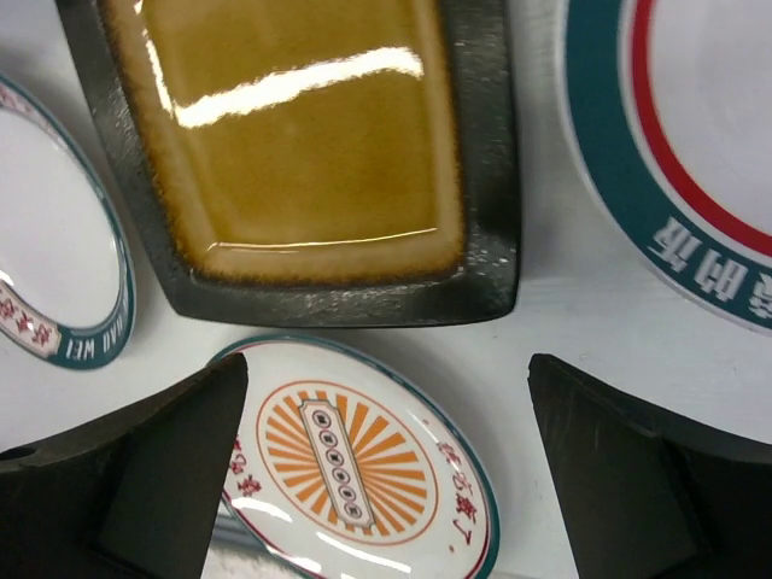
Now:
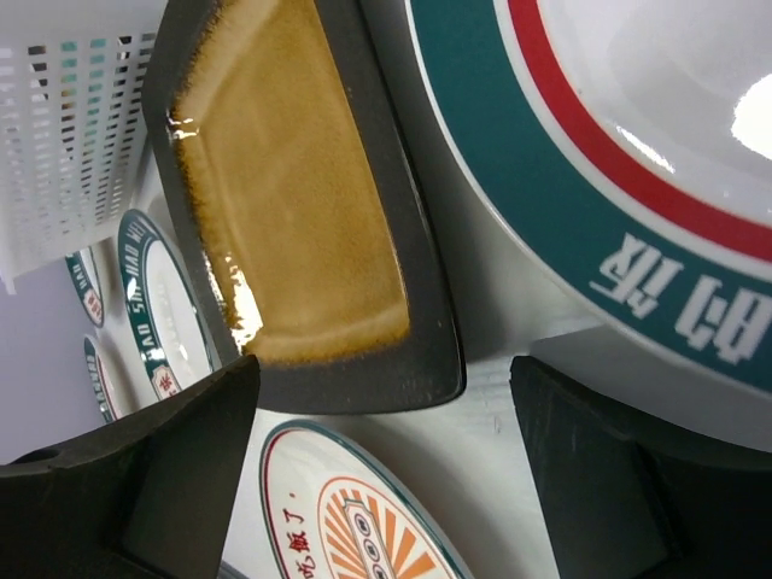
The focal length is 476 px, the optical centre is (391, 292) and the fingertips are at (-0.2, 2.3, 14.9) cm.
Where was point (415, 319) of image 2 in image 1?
[470, 254]
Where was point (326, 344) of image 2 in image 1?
[328, 265]
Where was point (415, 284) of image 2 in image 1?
[480, 222]
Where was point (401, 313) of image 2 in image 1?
[439, 245]
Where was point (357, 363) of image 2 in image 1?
[378, 285]
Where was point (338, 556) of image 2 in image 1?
[277, 449]
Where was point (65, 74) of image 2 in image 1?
out of view
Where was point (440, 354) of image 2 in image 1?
[495, 283]
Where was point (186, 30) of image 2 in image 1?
out of view
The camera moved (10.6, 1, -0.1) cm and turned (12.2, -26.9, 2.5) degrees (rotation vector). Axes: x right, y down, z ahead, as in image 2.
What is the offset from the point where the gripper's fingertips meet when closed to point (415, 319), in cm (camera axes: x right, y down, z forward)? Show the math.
Same point in image 1: (470, 254)
Lens distortion: small
Corrected for the turn = (470, 254) rotated by (-12.2, 26.9, -2.5) degrees = (743, 351)
Parallax in x = 743 - 415 = 328 px
Pixels from centre = 743 - 391 = 352 px
Depth = (focal length · move right - pixels from centre · move ahead) / parallax = (476 · 10.6 - 352 · (-0.1)) / 328 = (5045.6 - (-35.2)) / 328 = 5080.8 / 328 = 15.5 cm
Right of the camera = (x - centre x) · depth / focal length = (415 - 391) · 15.5 / 476 = 0.8 cm
Down from the camera = (y - centre y) · depth / focal length = (319 - 292) · 15.5 / 476 = 0.9 cm
From the fingertips = (right, down, depth) - fingertips = (0.8, 0.9, 15.5) - (-0.2, 2.3, 14.9) = (1.0, -1.4, 0.6) cm
Between the fingers? maybe
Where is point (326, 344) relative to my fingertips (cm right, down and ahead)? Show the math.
Same point in image 1: (328, 265)
Lens distortion: small
Corrected for the turn = (328, 265) rotated by (-12.2, 26.9, -2.5) degrees = (561, 368)
Parallax in x = 561 - 326 = 235 px
Pixels from centre = 561 - 391 = 170 px
Depth = (focal length · move right - pixels from centre · move ahead) / parallax = (476 · 10.6 - 170 · (-0.1)) / 235 = (5045.6 - (-17)) / 235 = 5062.6 / 235 = 21.5 cm
Right of the camera = (x - centre x) · depth / focal length = (326 - 391) · 21.5 / 476 = -2.9 cm
Down from the camera = (y - centre y) · depth / focal length = (344 - 292) · 21.5 / 476 = 2.3 cm
From the fingertips = (right, down, depth) - fingertips = (-2.9, 2.3, 21.5) - (-0.2, 2.3, 14.9) = (-2.7, 0.0, 6.6) cm
Between the fingers? no
